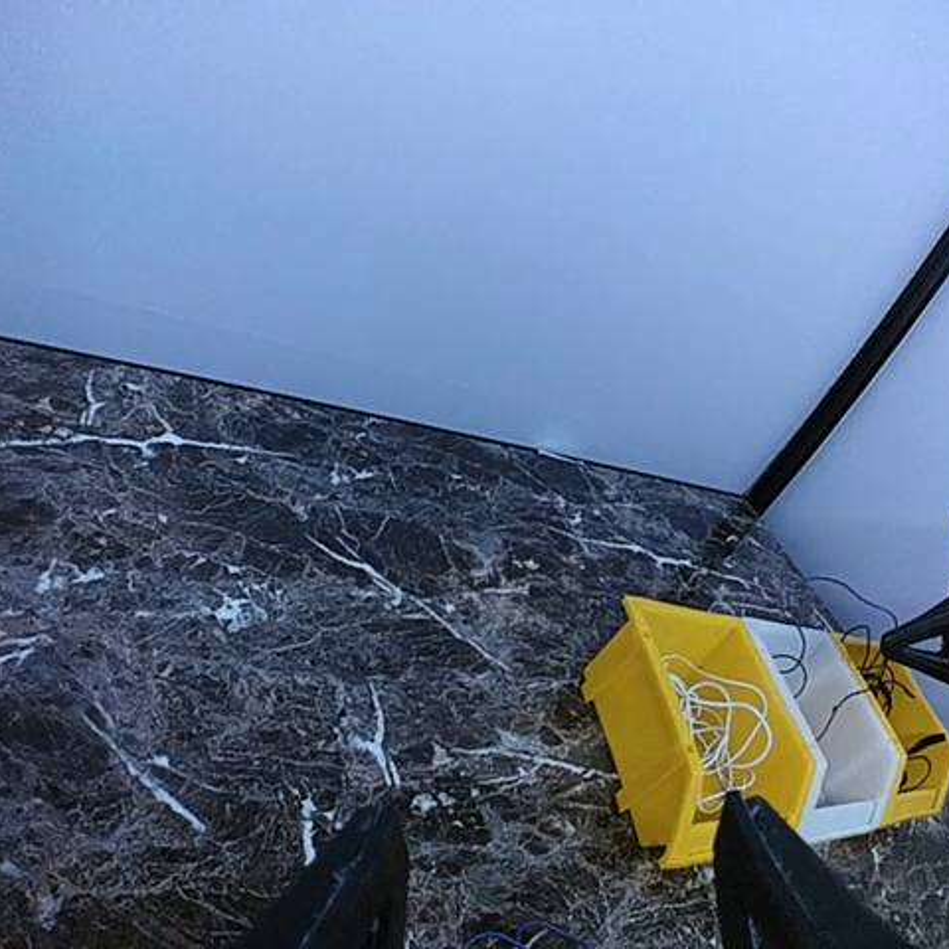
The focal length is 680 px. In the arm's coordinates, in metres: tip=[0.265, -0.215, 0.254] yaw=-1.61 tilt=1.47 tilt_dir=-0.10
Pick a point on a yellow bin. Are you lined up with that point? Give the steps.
Yellow bin: at (627, 687)
Where the gripper would land, going straight down: below the image
Gap right in the image ≈ 0.169 m
Gap up in the image ≈ 0.256 m
Image right, in the arm's axes = (cos(yaw), sin(yaw)) = (cos(-1.61), sin(-1.61)) = (-0.039, -0.999)
Image up, in the arm's axes = (-sin(yaw), cos(yaw)) = (0.999, -0.039)
Move = gap right * image right + gap up * image up = 0.169 * (-0.039, -0.999) + 0.256 * (0.999, -0.039) = (0.249, -0.179) m
Goal = tip + move = (0.265, -0.215) + (0.249, -0.179) = (0.514, -0.394) m
Length of the move = sqrt(0.249^2 + (-0.179)^2) = 0.307 m
Lined up (within 0.02 m)? 0.307 >= 0.02, so no
